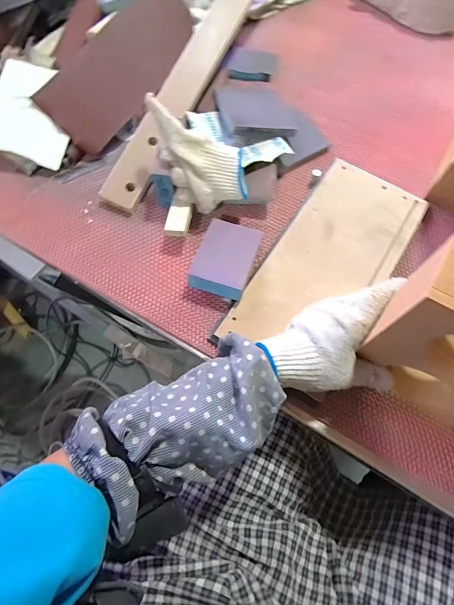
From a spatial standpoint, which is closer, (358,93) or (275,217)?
(275,217)

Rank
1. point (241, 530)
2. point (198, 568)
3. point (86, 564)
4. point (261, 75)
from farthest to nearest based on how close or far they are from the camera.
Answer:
1. point (261, 75)
2. point (241, 530)
3. point (198, 568)
4. point (86, 564)

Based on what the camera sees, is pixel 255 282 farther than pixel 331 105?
No

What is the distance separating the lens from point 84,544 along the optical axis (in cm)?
24.2

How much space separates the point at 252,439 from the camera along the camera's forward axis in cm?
32.3

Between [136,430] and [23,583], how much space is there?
12.6 cm

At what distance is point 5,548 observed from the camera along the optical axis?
0.711 feet

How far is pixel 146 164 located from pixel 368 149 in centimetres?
33.9

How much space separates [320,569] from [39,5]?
2.946ft

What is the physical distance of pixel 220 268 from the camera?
431 millimetres

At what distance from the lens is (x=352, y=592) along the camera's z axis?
403 mm

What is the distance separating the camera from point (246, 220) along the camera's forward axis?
0.50 m

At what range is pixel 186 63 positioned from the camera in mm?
524

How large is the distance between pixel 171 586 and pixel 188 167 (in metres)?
0.46

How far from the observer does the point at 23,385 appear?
3.498 ft

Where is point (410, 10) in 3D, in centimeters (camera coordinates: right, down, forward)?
(31.5, -50.2, 62.5)

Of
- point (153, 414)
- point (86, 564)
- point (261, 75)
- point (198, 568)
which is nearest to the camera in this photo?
point (86, 564)

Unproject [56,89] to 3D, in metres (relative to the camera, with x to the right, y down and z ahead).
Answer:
(-0.226, -0.283, 0.484)

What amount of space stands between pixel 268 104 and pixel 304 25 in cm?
21.1

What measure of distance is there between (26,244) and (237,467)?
1.320ft

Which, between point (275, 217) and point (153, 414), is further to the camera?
point (275, 217)

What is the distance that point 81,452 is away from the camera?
29.8 cm

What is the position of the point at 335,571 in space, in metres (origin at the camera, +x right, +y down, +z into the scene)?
(0.128, 0.316, 0.426)
